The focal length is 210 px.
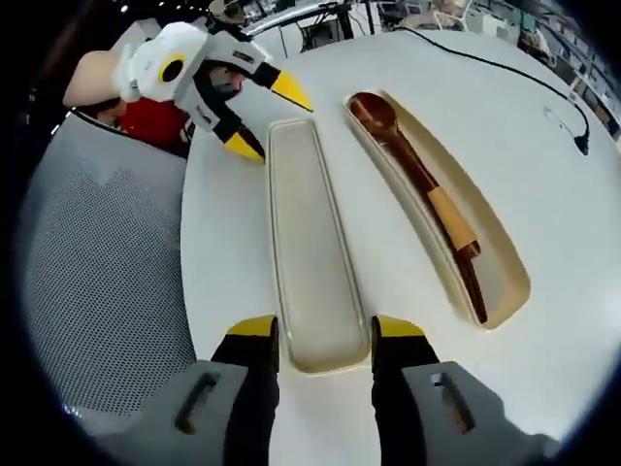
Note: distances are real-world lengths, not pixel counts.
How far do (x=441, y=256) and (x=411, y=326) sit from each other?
0.176 feet

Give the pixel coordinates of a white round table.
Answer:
(572,233)

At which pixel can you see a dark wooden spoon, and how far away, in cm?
(408,160), 14.5 cm

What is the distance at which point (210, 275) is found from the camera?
0.565 feet

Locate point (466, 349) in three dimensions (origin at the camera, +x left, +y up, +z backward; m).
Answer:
(-0.097, -0.082, -0.092)

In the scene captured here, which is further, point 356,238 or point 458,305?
point 356,238

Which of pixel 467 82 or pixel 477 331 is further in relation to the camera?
pixel 467 82

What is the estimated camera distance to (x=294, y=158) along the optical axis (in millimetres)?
190

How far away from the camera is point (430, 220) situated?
121 mm

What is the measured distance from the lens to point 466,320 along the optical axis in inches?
3.98

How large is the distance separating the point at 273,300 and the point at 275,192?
9.0 cm

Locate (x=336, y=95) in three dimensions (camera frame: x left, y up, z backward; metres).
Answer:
(-0.020, 0.175, -0.235)

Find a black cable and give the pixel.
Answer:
(506, 68)

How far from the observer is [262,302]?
147mm

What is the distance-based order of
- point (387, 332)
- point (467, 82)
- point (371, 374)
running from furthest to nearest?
point (467, 82)
point (371, 374)
point (387, 332)

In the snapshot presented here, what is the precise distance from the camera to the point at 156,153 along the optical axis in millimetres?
237

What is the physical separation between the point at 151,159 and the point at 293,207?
0.868 feet

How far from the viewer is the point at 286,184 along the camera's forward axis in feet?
0.579

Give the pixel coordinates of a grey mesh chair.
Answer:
[97,251]

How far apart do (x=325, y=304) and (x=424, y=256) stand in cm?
7.5

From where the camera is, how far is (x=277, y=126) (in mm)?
222
